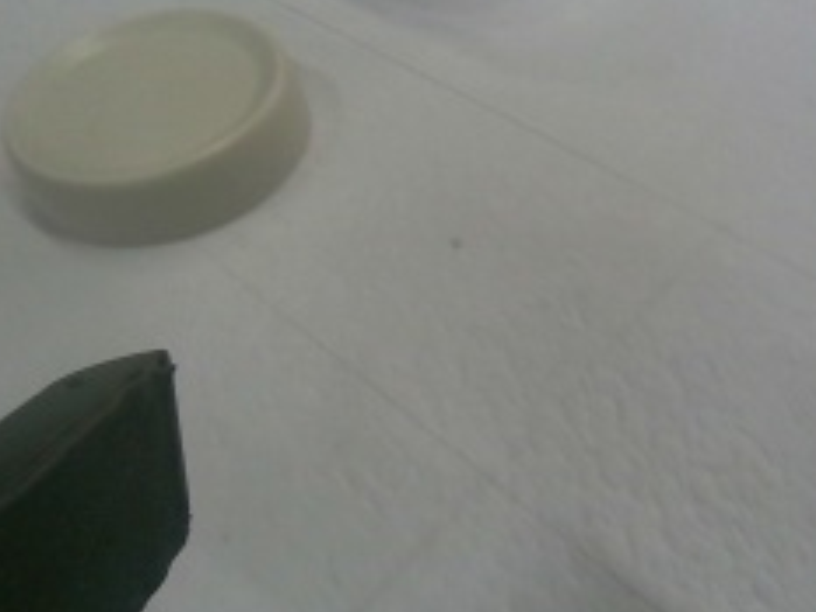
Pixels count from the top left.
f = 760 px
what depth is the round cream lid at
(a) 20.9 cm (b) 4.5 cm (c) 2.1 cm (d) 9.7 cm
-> a
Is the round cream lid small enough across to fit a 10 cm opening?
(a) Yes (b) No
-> a
